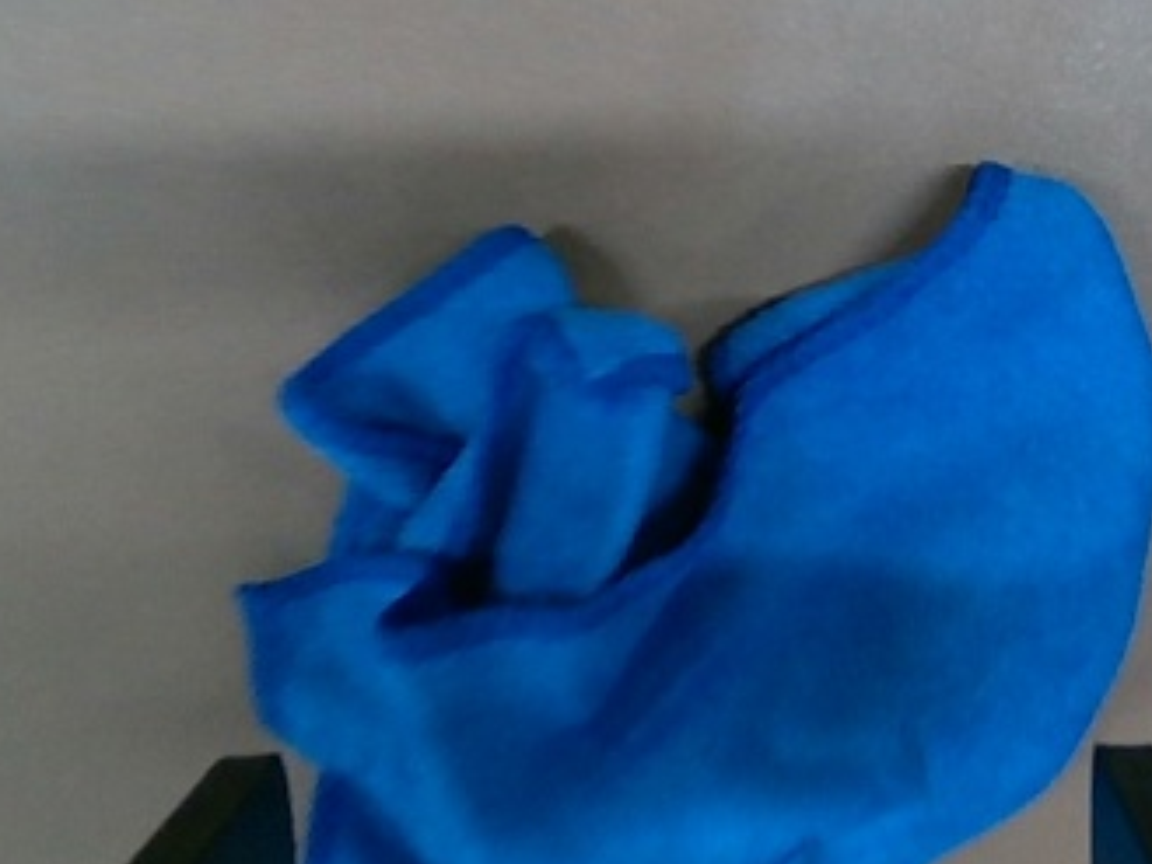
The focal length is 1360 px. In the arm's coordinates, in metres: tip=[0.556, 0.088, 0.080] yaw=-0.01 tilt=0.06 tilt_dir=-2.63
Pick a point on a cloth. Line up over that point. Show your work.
Cloth: at (775, 624)
Going straight down, the gripper lands at: (732, 583)
Offset right in the image ~ 0.007 m
Offset up in the image ~ -0.007 m
Image right, in the arm's axes = (cos(yaw), sin(yaw)) = (cos(-0.01), sin(-0.01)) = (1.000, -0.010)
Image up, in the arm's axes = (-sin(yaw), cos(yaw)) = (0.010, 1.000)
Move = offset right * image right + offset up * image up = 0.007 * (1.000, -0.010) + (-0.007) * (0.010, 1.000) = (0.007, -0.007) m
New position = tip + move = (0.556, 0.088) + (0.007, -0.007) = (0.563, 0.081) m
Length of the move = sqrt(0.007**2 + (-0.007)**2) = 0.010 m
Lined up before moving (within 0.02 m)? 0.010 < 0.02, so yes
